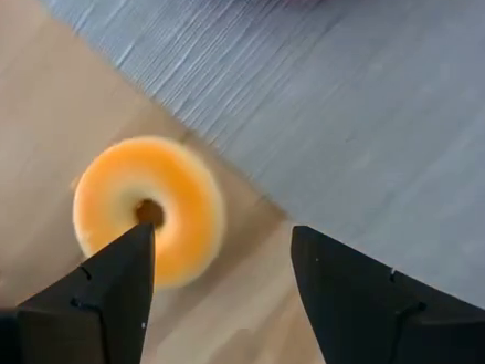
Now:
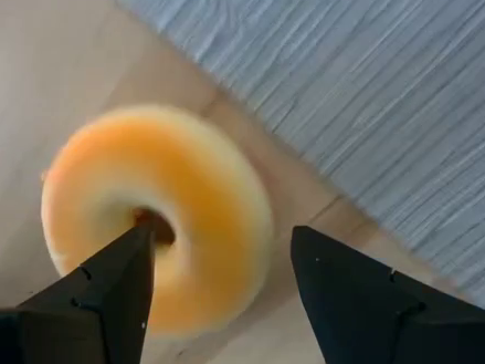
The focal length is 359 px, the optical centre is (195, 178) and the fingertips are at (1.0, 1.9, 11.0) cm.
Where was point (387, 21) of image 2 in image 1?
[282, 94]
